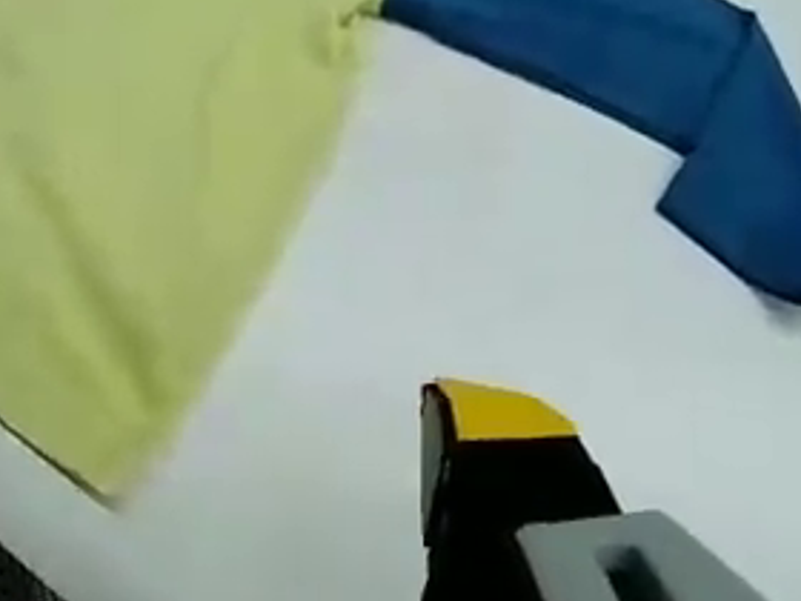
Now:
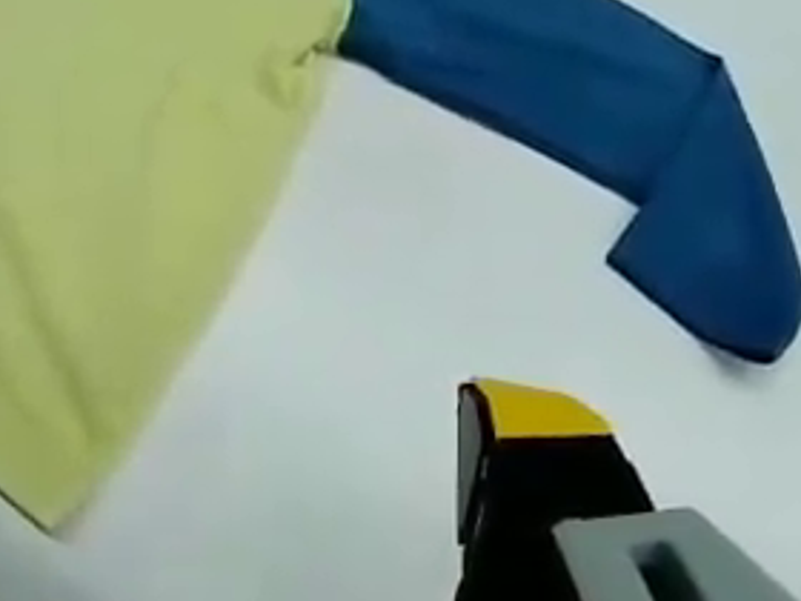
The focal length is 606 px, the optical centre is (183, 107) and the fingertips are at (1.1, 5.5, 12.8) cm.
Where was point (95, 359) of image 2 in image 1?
[150, 331]
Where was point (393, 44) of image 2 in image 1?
[435, 6]
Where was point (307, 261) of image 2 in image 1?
[359, 224]
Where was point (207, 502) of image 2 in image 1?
[265, 467]
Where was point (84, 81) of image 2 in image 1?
[129, 53]
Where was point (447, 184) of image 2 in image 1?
[496, 139]
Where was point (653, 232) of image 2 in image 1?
[699, 181]
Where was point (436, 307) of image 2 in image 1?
[488, 261]
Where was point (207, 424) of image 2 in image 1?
[260, 391]
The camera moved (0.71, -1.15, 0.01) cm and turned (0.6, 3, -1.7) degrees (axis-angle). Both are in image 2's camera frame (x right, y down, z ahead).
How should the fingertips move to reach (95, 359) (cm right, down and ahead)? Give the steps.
In image 1: (150, 331)
Lens distortion: too large to triangulate
Estimated depth ≈ 20.5 cm
Right of the camera ≈ -3.2 cm
Down from the camera ≈ 9.1 cm
From the fingertips = (right, down, depth) − fingertips = (-3.2, 9.1, 20.5) − (1.1, 5.5, 12.8) = (-4.3, 3.6, 7.7) cm
Between the fingers? no
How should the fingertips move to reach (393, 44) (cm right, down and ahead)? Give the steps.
In image 1: (435, 6)
Lens distortion: too large to triangulate
Estimated depth ≈ 26.8 cm
Right of the camera ≈ 9.7 cm
Down from the camera ≈ -3.0 cm
From the fingertips = (right, down, depth) − fingertips = (9.7, -3.0, 26.8) − (1.1, 5.5, 12.8) = (8.6, -8.5, 14.0) cm
Between the fingers? no
